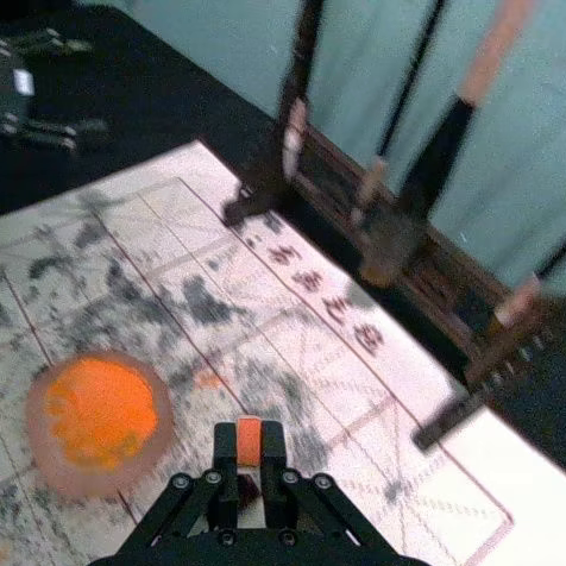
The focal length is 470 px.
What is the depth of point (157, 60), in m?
0.650
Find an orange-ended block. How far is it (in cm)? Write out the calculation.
Position in the image: (247, 425)
Edges: (249, 416), (249, 466)
Apparent size = 466 − 416 = 50 px
Actual size ≈ 1.7 cm
Depth = focal length × actual size / apparent size = 470 × 1.7 / 50 = 16.0 cm
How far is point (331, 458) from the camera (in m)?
0.311
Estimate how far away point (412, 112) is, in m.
0.417
